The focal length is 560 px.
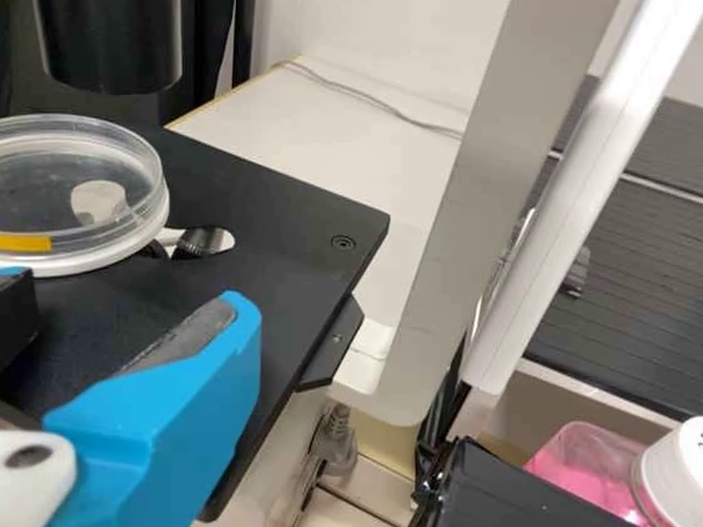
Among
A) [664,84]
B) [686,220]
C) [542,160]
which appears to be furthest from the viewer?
[686,220]

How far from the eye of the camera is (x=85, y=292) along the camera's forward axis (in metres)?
0.224

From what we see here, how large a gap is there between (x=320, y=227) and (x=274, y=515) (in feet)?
0.441

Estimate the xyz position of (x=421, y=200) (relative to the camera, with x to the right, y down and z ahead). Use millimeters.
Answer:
(81, -73, 653)

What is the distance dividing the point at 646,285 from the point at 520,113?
10.45 inches

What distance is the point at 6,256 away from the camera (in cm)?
21.4

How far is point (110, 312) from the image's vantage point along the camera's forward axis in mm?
220

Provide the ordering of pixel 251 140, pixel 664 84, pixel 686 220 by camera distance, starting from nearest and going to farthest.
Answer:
pixel 664 84 < pixel 686 220 < pixel 251 140

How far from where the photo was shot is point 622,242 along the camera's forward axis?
0.393 metres

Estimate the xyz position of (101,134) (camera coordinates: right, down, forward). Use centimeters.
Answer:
(-12.0, -6.2, 27.1)

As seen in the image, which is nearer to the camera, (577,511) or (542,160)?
(542,160)

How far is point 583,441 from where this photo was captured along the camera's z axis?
26.7 centimetres

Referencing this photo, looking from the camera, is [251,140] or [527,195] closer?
[527,195]

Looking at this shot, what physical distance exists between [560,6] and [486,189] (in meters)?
0.047

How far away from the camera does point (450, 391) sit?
0.329 m

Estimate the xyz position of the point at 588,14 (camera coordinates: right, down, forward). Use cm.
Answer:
(5.2, -5.5, 12.3)

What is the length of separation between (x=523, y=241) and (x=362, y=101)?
2.129 feet

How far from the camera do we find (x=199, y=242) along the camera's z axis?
10.17 inches

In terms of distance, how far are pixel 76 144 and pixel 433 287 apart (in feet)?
0.633

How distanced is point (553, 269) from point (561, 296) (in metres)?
0.114

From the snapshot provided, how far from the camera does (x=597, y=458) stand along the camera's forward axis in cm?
25.6

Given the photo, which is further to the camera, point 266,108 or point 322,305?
point 266,108

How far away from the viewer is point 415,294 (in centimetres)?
18.0
